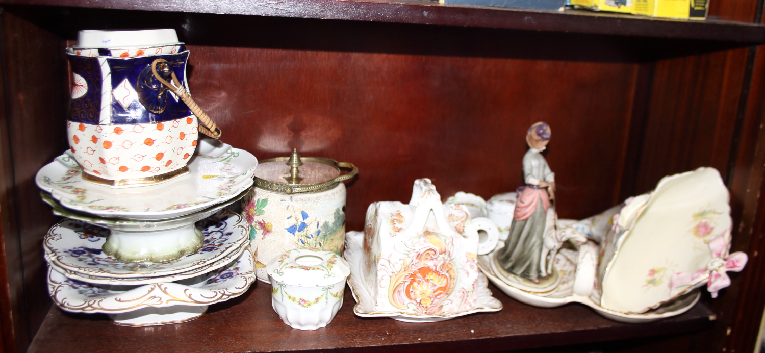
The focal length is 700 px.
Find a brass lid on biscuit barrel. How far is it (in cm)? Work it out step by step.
Position in the image: (301, 174)
Edge pixels: (255, 175), (358, 171)
Apparent span = √((358 - 255)² + (175 - 171)²) = 103 px
Real span ≈ 12.7 cm
Depth = focal length · real span / apparent span = 700 · 12.7 / 103 = 86.3 cm
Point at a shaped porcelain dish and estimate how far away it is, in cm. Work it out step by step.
Position in the image: (159, 199)
Edge pixels: (41, 188), (252, 174)
Apparent span = √((252 - 41)² + (188 - 174)²) = 211 px
Real span ≈ 21.5 cm
Depth = focal length · real span / apparent span = 700 · 21.5 / 211 = 71.3 cm
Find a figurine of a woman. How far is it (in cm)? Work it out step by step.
Position in the image: (530, 210)
Edge pixels: (521, 276), (544, 123)
Apparent span = √((544 - 521)² + (276 - 123)²) = 155 px
Real span ≈ 18.8 cm
Depth = focal length · real span / apparent span = 700 · 18.8 / 155 = 84.9 cm
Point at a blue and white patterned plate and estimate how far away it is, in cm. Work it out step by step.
Position in the image: (156, 292)
Edge pixels: (53, 299), (254, 281)
Apparent span = √((254 - 53)² + (299 - 281)²) = 202 px
Real span ≈ 20.9 cm
Depth = focal length · real span / apparent span = 700 · 20.9 / 202 = 72.4 cm
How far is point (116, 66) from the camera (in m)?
0.686
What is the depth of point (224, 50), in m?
0.877
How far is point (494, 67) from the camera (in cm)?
96.4
